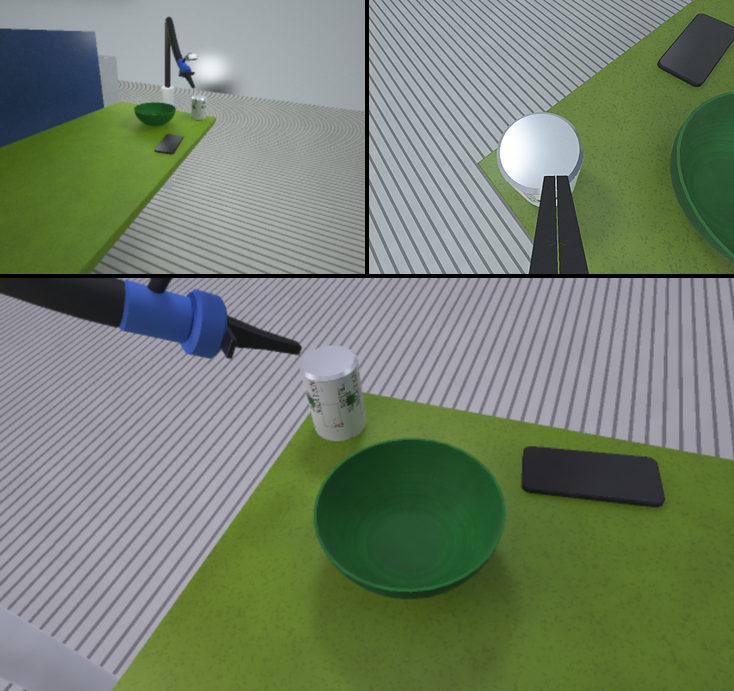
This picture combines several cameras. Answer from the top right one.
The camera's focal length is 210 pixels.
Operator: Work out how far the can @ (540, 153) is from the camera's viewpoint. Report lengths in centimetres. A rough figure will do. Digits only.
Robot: 17
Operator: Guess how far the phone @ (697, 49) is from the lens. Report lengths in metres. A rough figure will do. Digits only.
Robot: 0.34
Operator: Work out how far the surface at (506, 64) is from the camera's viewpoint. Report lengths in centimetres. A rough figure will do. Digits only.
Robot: 154
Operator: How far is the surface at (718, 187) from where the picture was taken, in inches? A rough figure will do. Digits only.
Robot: 10
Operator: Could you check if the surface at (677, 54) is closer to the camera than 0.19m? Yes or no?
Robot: No
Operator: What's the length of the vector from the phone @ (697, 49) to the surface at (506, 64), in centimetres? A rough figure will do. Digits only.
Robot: 138
